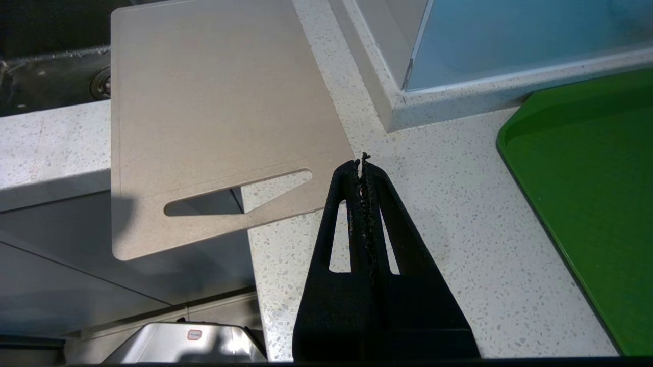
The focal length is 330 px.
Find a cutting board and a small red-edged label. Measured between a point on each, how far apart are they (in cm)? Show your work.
Cutting board: pixel (225, 121), depth ≈ 37.2 cm
Small red-edged label: pixel (194, 333), depth ≈ 87.2 cm
Gap in the image plane ≈ 53.4 cm
Depth gap = 87.2 − 37.2 = 50.0 cm
Straight-line distance = √(gap in the image plane² + depth gap²) = √(53.4² + 50.0²) = 73.2 cm
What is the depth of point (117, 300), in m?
0.829
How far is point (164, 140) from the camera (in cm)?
35.9
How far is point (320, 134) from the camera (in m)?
0.365
